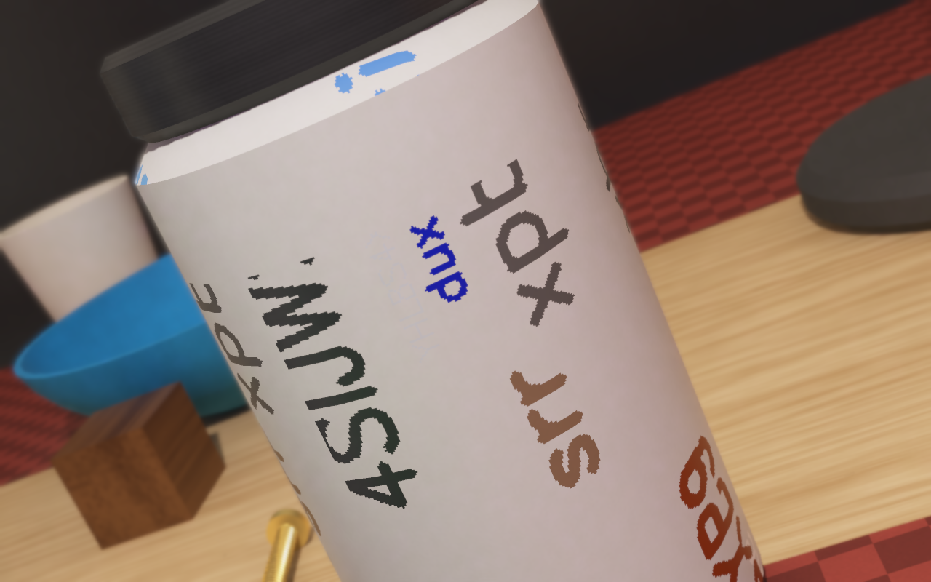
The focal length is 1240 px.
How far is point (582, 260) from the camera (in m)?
0.193
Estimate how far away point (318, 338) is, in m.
0.186
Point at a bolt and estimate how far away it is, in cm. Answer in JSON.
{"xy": [284, 542], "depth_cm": 32.4}
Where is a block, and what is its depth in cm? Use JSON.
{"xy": [140, 466], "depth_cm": 38.4}
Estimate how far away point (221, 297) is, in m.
0.194
